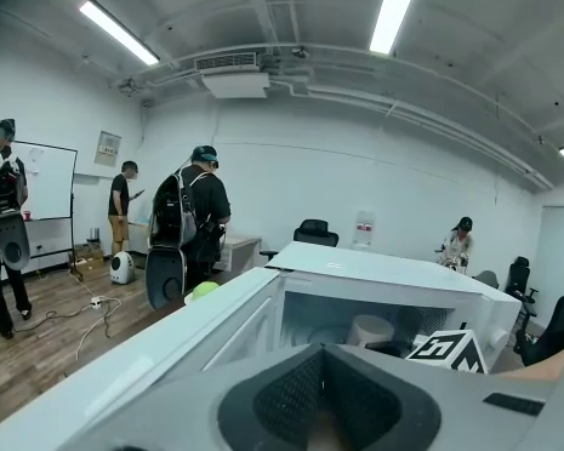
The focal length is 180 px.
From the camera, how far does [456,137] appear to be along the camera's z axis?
73.57 inches

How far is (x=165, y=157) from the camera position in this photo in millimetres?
3174

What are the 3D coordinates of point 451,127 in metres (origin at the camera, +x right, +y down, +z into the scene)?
(2.222, -1.480, 1.767)

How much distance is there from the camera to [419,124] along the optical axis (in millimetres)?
2024

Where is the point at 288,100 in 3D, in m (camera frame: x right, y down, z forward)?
(0.028, -2.036, 2.771)

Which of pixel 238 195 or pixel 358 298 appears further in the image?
pixel 238 195

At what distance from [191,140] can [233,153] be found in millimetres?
906

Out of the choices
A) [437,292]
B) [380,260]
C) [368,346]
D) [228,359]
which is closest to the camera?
[228,359]

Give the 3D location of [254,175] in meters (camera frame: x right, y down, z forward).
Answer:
(-0.433, -0.771, 2.856)

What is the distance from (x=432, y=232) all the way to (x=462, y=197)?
0.87 meters

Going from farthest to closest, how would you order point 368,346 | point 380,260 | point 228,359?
point 380,260
point 368,346
point 228,359

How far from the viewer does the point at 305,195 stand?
8.842 ft

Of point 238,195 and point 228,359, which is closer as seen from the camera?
point 228,359

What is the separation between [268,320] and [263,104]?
11.112 ft

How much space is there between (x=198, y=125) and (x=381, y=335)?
3.81m

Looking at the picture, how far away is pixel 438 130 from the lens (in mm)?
1934

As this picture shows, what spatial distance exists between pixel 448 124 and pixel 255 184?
9.431 ft

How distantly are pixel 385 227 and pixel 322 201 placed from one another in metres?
1.02

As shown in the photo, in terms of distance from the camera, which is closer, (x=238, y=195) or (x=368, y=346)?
(x=368, y=346)

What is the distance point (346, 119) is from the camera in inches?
101.80

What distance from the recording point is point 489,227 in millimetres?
1986

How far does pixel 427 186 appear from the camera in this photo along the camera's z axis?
229.8 centimetres

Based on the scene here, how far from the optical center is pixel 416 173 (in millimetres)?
2342
